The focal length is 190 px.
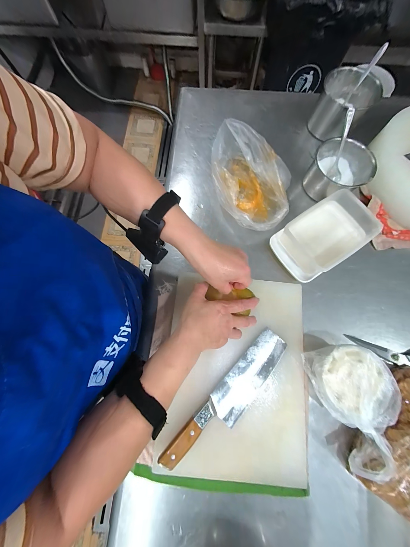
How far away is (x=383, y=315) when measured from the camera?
1.366 feet

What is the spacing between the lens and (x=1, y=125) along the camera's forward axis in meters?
0.14

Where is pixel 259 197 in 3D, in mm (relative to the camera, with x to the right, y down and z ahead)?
(138, -194, 474)

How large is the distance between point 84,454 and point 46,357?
0.443ft

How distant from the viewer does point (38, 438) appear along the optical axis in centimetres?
13.4

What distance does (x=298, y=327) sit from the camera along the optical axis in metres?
0.39

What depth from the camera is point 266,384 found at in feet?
1.20

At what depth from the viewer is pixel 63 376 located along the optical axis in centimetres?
15.2

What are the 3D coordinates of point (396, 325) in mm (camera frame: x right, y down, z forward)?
(423, 114, 411)

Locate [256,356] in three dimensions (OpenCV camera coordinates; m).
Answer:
(0.103, 0.166, 0.373)

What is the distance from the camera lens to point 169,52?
5.263 ft

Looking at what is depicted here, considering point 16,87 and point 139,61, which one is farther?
point 139,61

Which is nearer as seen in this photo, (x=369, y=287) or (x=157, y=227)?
(x=157, y=227)

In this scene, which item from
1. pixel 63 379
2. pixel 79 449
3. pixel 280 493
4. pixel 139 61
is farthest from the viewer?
pixel 139 61

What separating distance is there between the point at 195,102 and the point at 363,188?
1.799 ft

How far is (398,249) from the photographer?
1.490ft

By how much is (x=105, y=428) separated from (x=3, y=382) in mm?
143

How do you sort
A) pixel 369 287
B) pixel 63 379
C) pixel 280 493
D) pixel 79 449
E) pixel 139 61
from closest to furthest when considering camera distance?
pixel 63 379
pixel 79 449
pixel 280 493
pixel 369 287
pixel 139 61

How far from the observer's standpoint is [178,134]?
54.0 centimetres

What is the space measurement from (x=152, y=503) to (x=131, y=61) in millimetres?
2774

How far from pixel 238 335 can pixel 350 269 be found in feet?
1.07

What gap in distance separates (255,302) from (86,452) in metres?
0.29

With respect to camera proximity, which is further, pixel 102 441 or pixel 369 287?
pixel 369 287
